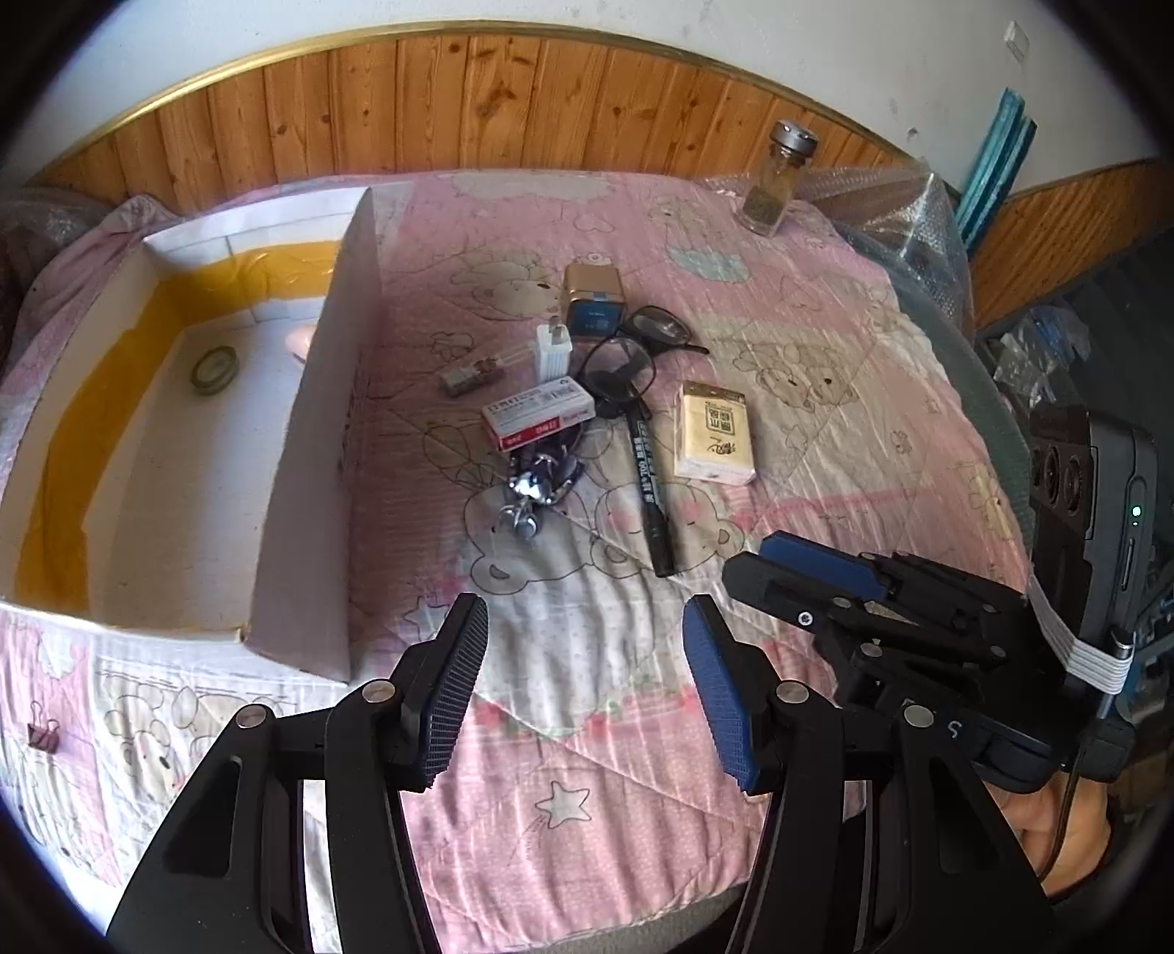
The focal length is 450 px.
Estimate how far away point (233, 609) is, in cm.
21.1
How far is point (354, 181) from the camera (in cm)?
46.3
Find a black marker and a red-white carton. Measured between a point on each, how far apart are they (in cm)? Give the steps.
Black marker: pixel (650, 492), depth ≈ 29.5 cm
Red-white carton: pixel (540, 415), depth ≈ 28.6 cm
Difference across the image ≈ 8.7 cm
Depth difference = 29.5 - 28.6 = 0.9 cm
Straight-line distance = √(difference across the image² + depth difference²) = √(8.7² + 0.9²) = 8.7 cm
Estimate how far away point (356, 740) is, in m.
0.061
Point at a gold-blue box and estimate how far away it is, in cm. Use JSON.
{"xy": [593, 298], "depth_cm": 33.3}
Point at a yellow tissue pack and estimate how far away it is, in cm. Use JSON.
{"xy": [716, 434], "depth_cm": 31.1}
